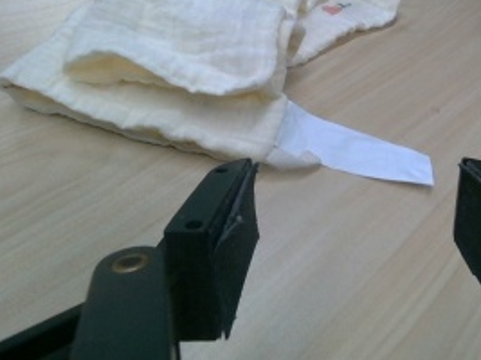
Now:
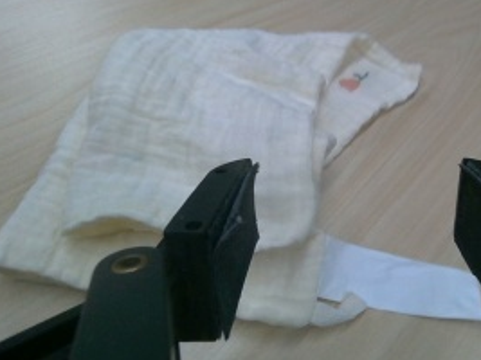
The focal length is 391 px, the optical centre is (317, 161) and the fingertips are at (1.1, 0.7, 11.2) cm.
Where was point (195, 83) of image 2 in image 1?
out of view
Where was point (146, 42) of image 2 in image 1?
out of view
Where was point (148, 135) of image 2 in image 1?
[143, 12]
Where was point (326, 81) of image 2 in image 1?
[309, 2]
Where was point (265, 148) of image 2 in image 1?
[239, 23]
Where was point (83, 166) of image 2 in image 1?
[85, 26]
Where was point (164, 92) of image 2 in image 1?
out of view
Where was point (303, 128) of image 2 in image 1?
[274, 11]
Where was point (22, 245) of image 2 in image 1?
[31, 73]
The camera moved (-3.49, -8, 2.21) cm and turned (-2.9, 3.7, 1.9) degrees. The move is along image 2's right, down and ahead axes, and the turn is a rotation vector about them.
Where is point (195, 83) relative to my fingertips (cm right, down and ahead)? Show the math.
In image 1: out of view, so can't triangulate
Estimated depth ≈ 21.0 cm
Right of the camera = (x - centre x) * depth / focal length = (195 - 317) * 21.0 / 391 = -6.6 cm
Down from the camera = (y - centre y) * depth / focal length = (83 - 161) * 21.0 / 391 = -4.2 cm
From the fingertips = (right, down, depth) - fingertips = (-6.6, -4.2, 21.0) - (1.1, 0.7, 11.2) = (-7.7, -4.9, 9.8) cm
Would the fingertips close on that exact spot? no
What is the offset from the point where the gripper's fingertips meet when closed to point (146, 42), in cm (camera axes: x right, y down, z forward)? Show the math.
In image 1: out of view, so can't triangulate
Estimated depth ≈ 21.6 cm
Right of the camera = (x - centre x) * depth / focal length = (146 - 317) * 21.6 / 391 = -9.4 cm
Down from the camera = (y - centre y) * depth / focal length = (42 - 161) * 21.6 / 391 = -6.6 cm
From the fingertips = (right, down, depth) - fingertips = (-9.4, -6.6, 21.6) - (1.1, 0.7, 11.2) = (-10.5, -7.3, 10.4) cm
Would the fingertips close on that exact spot? no
